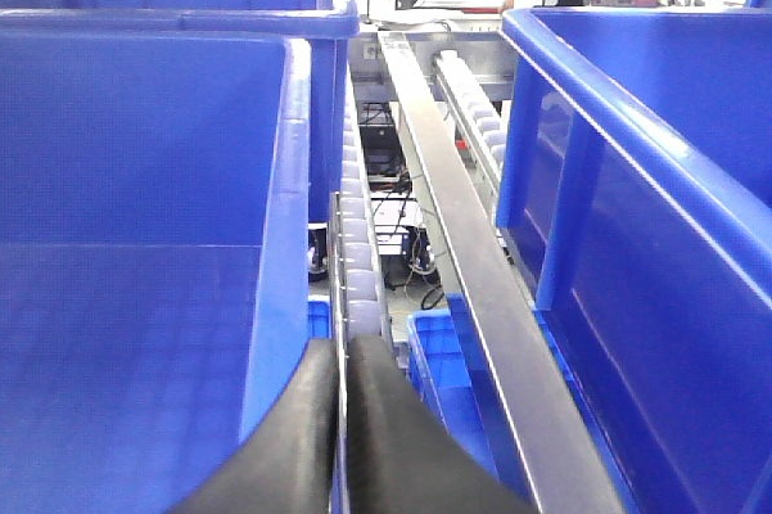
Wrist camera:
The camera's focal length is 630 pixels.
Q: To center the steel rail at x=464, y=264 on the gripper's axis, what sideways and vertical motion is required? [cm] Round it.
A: To center the steel rail at x=464, y=264 on the tool axis, the gripper moves 8 cm to the right and 11 cm down.
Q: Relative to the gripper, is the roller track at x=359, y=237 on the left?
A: nope
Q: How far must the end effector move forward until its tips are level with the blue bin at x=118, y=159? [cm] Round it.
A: 33 cm.
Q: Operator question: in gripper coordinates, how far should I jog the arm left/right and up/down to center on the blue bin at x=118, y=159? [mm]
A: The in-plane displacement from the gripper axis to the blue bin at x=118, y=159 amounts to 153 mm to the left and 50 mm down.
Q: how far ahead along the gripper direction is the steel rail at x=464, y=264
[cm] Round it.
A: Around 28 cm forward.
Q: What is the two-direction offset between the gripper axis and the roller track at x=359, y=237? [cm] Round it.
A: Go 2 cm to the right and 13 cm down.
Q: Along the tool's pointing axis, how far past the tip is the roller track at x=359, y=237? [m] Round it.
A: Approximately 0.38 m.
